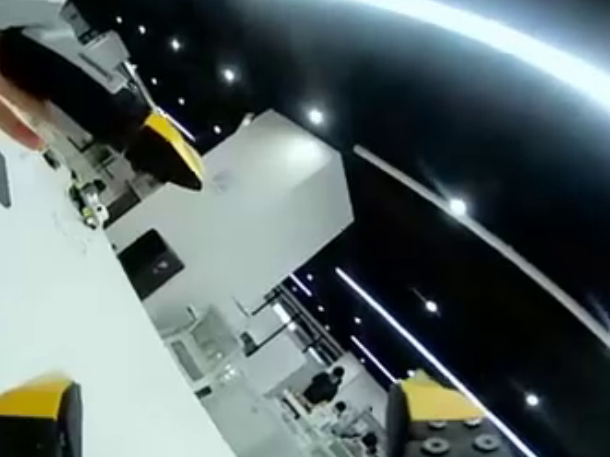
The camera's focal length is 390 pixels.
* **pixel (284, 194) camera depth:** 346 cm
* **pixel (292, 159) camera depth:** 364 cm
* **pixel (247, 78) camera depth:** 427 cm
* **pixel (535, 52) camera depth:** 152 cm
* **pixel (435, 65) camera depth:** 255 cm
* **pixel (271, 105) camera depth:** 432 cm
